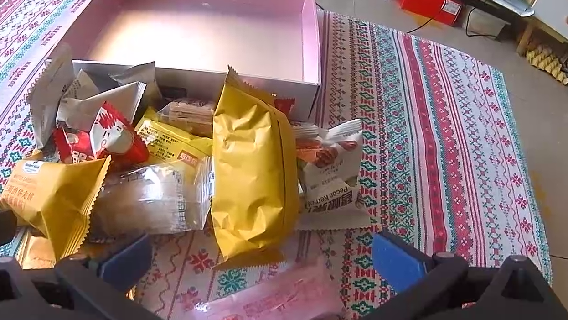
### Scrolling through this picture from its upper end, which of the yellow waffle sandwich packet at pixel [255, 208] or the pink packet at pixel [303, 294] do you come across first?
the yellow waffle sandwich packet

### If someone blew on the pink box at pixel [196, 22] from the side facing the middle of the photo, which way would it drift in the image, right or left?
left

